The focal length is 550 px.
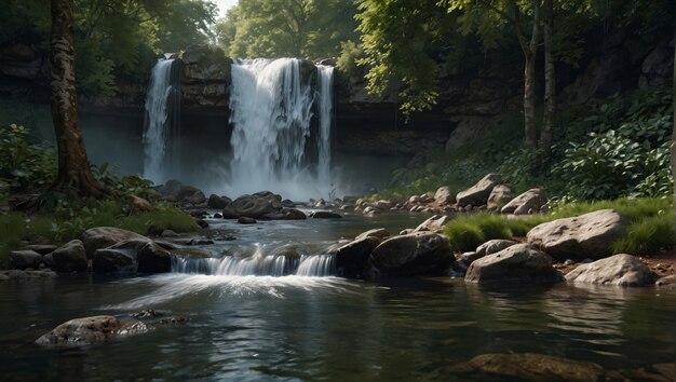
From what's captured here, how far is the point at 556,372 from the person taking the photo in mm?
3756

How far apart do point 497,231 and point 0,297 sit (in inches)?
309

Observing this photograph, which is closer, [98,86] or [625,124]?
[625,124]

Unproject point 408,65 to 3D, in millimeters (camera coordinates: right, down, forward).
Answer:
(2569, -4570, 19984)

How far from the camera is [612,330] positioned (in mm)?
4961

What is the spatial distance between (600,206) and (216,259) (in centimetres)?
705

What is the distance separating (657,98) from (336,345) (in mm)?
15488

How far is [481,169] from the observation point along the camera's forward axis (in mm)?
24203

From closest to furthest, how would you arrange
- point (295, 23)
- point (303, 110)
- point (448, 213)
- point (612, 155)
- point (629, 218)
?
point (629, 218), point (612, 155), point (448, 213), point (303, 110), point (295, 23)

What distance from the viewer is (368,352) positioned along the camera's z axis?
14.5 feet

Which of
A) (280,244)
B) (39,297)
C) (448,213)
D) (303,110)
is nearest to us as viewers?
(39,297)

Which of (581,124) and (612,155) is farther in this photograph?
(581,124)

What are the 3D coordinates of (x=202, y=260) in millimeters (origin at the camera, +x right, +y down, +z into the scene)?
(-2330, 1198, 9461)

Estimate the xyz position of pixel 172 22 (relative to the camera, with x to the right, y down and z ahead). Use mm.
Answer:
(-9085, -9263, 30156)

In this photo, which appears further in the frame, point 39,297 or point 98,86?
point 98,86

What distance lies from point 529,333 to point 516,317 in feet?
2.27

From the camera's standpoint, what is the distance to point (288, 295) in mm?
7312

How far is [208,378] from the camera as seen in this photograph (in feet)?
12.6

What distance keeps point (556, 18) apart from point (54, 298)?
68.8 feet

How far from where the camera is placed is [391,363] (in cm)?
412

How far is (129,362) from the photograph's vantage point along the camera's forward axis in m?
4.18

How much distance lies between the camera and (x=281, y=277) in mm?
8891

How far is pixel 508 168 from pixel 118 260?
1528 centimetres
